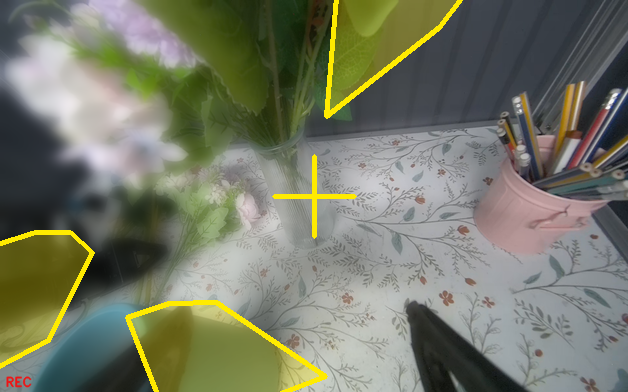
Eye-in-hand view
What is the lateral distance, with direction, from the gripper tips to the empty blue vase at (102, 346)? Roughly 140 mm left for the empty blue vase at (102, 346).
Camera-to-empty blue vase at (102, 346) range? Roughly 152 mm.
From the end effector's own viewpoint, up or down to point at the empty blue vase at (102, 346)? Go down.
